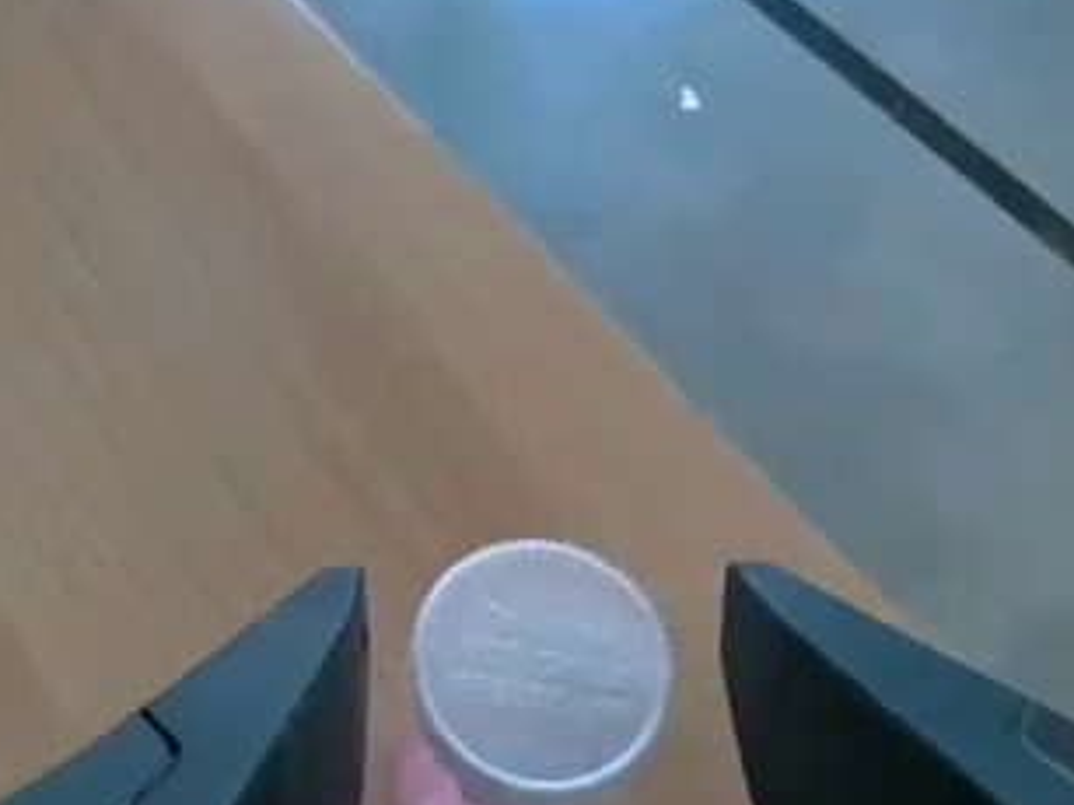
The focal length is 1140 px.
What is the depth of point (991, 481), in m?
1.35
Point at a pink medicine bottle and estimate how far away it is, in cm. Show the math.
Location: (537, 673)
Opposite edges: (415, 698), (659, 721)
Size in pixels = sqrt((659 - 415)^2 + (721 - 698)^2) = 245 px
Physical size ≈ 2.4 cm
Depth = focal length * physical size / size in pixels = 1140 * 2.4 / 245 = 11.2 cm
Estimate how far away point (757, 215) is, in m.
1.52
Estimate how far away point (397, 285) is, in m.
0.21
